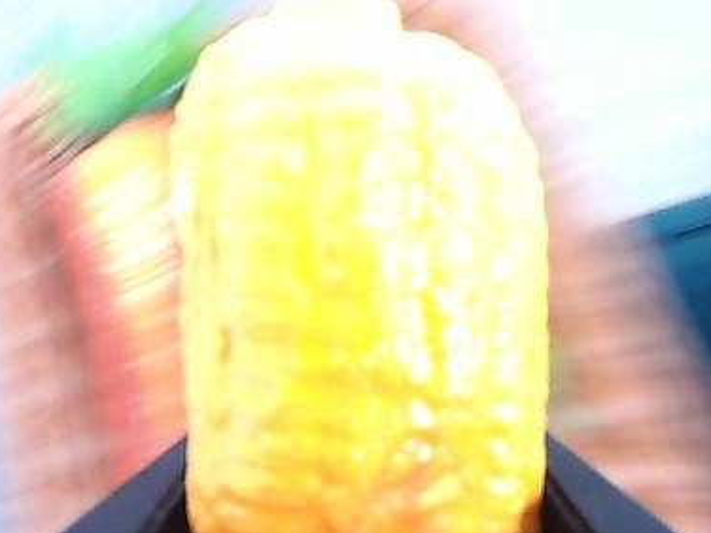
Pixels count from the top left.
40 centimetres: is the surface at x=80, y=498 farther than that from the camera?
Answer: no
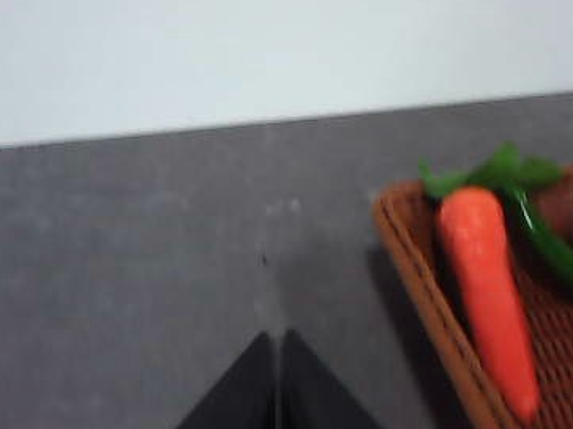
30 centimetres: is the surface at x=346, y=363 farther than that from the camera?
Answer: yes
